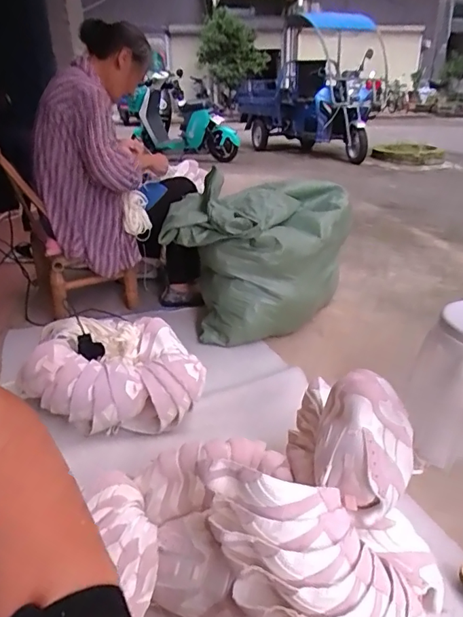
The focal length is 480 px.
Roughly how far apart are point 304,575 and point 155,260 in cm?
148.7

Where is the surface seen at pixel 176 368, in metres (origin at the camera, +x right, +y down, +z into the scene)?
(-0.126, 0.136, 1.080)

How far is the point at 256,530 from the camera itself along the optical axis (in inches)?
24.54

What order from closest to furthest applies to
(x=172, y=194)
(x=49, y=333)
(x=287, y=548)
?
(x=287, y=548), (x=49, y=333), (x=172, y=194)

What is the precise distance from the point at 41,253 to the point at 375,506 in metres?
1.445

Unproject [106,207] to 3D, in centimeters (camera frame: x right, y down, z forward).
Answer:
(-38.4, -31.2, 146.0)

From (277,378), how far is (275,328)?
28.0cm

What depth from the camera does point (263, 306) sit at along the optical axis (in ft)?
4.741

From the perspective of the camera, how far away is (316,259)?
166.5 cm

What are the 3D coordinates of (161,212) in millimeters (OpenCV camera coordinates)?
(-219, -303, 1498)

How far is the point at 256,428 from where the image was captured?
3.694ft

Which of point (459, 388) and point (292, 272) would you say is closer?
point (459, 388)

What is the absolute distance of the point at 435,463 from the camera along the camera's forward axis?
1.032m

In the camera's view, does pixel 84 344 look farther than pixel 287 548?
Yes

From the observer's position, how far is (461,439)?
104.0cm

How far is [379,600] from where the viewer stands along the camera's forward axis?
59.3 centimetres

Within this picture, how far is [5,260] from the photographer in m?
1.977

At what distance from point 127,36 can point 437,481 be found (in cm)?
141.9

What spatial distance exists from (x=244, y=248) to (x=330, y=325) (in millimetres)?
493

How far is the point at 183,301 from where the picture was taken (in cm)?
173.4

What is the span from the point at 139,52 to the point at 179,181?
1.376ft

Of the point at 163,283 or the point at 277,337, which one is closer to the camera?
the point at 277,337

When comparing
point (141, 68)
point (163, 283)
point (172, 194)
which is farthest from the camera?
point (163, 283)
